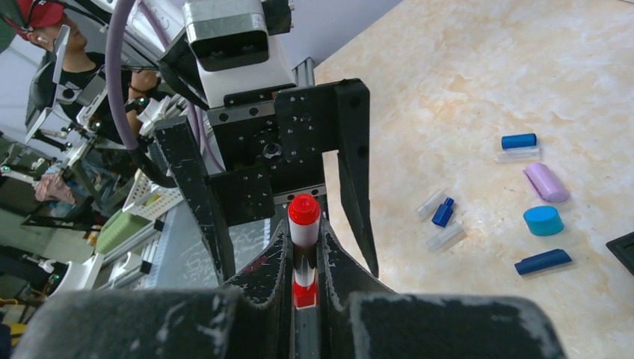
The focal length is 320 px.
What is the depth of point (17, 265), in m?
0.837
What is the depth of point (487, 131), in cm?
39.0
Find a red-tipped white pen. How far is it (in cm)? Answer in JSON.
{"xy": [304, 209], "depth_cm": 9.9}
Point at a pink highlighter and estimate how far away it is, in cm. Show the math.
Position in the image: (551, 191)
Edge pixels: (531, 163), (559, 202)
Span in pixels = sqrt((559 - 531)^2 + (202 - 163)^2) = 48 px
True span ≈ 4.3 cm
Depth = focal length * true span / span in pixels = 320 * 4.3 / 48 = 28.7 cm
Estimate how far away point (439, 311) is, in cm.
3.4
